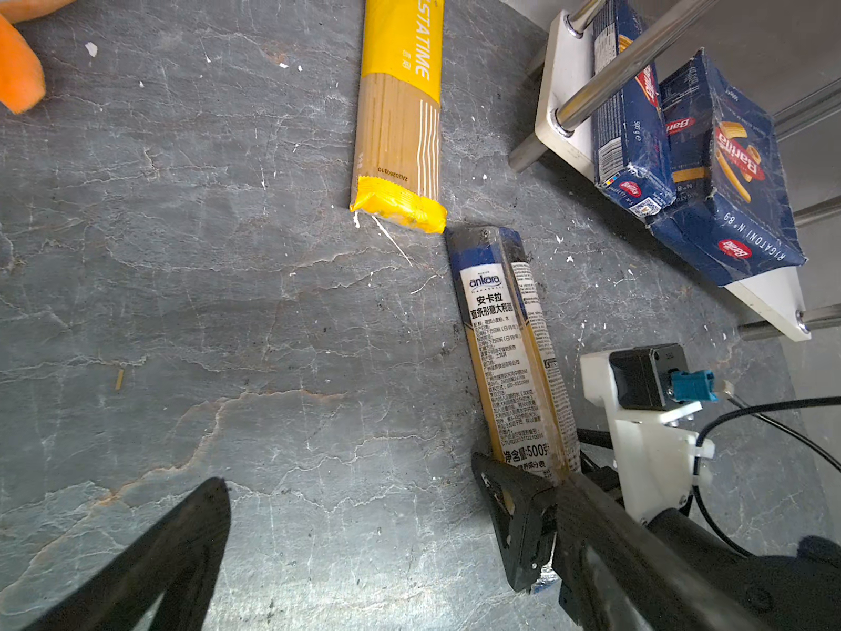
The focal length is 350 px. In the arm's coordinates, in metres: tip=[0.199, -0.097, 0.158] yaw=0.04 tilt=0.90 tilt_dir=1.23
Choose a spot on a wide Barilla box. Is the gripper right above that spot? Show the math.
Wide Barilla box: at (727, 224)
Where the gripper would land: (292, 465)
Offset right in the image ≈ 0.348 m
Offset up in the image ≈ 0.181 m
Image right, in the arm's axes = (cos(yaw), sin(yaw)) = (cos(0.04), sin(0.04)) = (0.999, 0.040)
Image up, in the arm's axes = (-sin(yaw), cos(yaw)) = (-0.040, 0.999)
Move = offset right · image right + offset up · image up = 0.348 · (0.999, 0.040) + 0.181 · (-0.040, 0.999) = (0.340, 0.195) m
Target = tip + move = (0.199, -0.097) + (0.340, 0.195) = (0.539, 0.098) m
Length of the move = √(0.340² + 0.195²) = 0.392 m
Lined up (within 0.02 m)? 0.392 ≥ 0.02, so no
